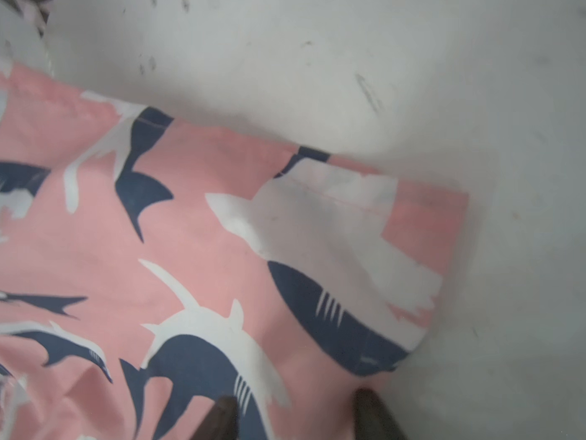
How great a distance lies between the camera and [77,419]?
0.494 ft

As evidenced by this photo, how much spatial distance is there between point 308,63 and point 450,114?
47 mm

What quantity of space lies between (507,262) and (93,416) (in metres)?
0.207

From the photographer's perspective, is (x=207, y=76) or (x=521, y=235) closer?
(x=521, y=235)

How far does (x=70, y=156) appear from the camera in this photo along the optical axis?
4.15 inches

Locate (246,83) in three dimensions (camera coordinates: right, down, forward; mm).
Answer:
(-19, -49, 109)

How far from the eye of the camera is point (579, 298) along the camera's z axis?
7.2 cm

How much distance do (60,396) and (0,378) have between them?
6.6 centimetres

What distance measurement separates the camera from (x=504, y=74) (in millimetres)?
77

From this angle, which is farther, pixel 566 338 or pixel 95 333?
pixel 95 333

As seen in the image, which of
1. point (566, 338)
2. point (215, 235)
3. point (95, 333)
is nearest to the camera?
point (566, 338)

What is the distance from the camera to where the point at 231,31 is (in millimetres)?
111

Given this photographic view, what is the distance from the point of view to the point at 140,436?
134 mm

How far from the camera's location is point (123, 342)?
13.4 cm

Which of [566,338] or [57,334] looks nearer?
[566,338]

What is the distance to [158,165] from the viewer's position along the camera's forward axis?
0.101 meters

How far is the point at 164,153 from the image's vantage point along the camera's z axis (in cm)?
10.3

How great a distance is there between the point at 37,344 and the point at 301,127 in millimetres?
197

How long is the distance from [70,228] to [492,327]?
0.149 m

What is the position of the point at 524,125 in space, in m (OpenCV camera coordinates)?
(0.055, -0.021, 0.075)

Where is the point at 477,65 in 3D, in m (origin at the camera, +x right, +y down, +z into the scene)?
(0.046, -0.036, 0.079)

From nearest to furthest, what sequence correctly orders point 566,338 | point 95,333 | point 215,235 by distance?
point 566,338, point 215,235, point 95,333
